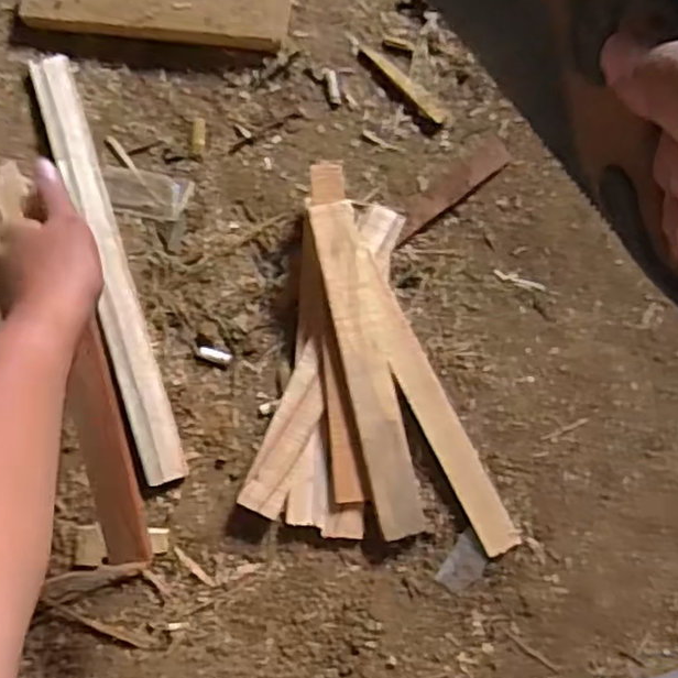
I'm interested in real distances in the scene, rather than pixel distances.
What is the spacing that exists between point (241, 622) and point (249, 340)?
251 millimetres

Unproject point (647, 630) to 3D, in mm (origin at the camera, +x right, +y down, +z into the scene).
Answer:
(272, 258, 630)

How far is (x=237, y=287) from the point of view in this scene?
26.49 inches

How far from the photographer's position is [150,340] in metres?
0.661

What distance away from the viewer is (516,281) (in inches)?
26.93

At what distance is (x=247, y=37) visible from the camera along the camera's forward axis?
2.269ft

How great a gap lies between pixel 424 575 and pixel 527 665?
0.119m

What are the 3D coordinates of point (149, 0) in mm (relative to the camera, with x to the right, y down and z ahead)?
(-175, -308, 689)

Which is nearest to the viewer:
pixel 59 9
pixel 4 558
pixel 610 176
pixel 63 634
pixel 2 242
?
pixel 610 176

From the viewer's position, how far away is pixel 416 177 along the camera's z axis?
68.6 cm

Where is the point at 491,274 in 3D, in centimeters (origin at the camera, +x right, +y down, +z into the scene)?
(14.1, -5.7, 68.4)

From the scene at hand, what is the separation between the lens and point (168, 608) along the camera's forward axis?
0.624m

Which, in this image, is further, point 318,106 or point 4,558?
point 318,106

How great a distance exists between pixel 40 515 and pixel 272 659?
0.321m

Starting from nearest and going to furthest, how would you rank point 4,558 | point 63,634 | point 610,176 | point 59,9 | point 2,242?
point 610,176
point 4,558
point 2,242
point 63,634
point 59,9

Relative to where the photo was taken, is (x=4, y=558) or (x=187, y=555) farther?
(x=187, y=555)

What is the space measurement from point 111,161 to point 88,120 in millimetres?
43

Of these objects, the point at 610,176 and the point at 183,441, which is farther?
the point at 183,441

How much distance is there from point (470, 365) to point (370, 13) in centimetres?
34.6

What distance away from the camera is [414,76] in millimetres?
707

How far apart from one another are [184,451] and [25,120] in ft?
1.146

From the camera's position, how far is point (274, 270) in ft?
2.212

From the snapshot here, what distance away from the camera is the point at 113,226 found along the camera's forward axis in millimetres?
673
